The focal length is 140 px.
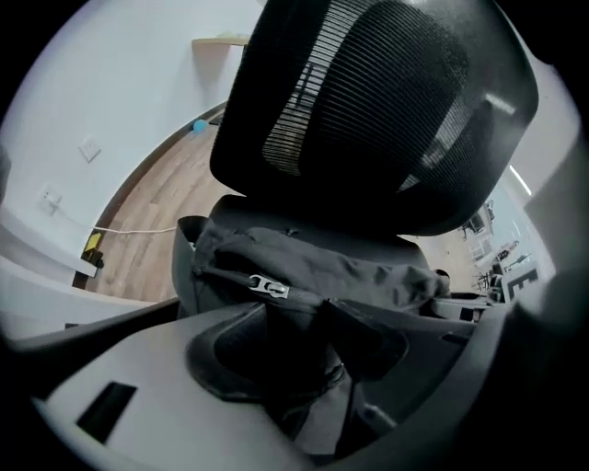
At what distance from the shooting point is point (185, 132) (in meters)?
0.74

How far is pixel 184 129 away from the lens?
0.71 meters

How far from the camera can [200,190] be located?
615 mm

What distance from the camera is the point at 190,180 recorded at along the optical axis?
62.1 centimetres

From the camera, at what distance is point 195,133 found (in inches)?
30.96

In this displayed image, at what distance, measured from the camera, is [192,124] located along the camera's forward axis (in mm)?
766
